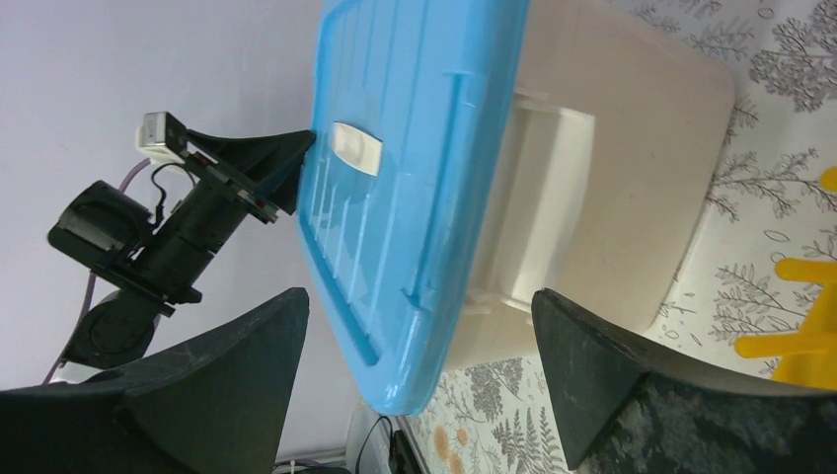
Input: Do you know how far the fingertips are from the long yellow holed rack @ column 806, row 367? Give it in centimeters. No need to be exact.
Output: 18
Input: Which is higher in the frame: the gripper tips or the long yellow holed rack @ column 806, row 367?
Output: the gripper tips
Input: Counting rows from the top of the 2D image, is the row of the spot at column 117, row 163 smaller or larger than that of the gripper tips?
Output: smaller
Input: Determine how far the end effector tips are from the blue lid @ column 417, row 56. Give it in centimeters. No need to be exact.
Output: 11
